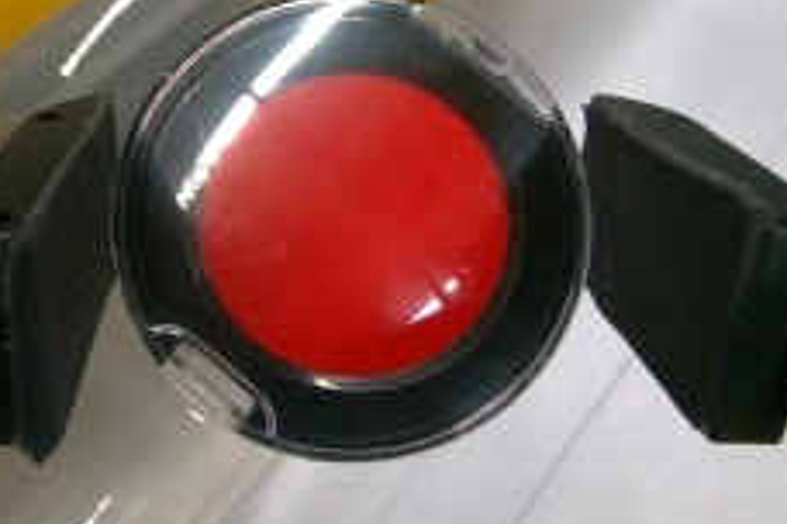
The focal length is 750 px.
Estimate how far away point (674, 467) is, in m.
0.22
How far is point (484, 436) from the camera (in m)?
0.23
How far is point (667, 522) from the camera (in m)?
0.22
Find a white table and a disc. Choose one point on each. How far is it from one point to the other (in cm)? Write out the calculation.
White table: pixel (778, 8), depth ≈ 31.2 cm
Disc: pixel (353, 222), depth ≈ 9.0 cm
Offset in the image plane ≈ 21.3 cm
Depth offset = 31.2 - 9.0 = 22.2 cm
Total distance = sqrt(offset in the image plane^2 + depth offset^2) = sqrt(21.3^2 + 22.2^2) = 30.8 cm
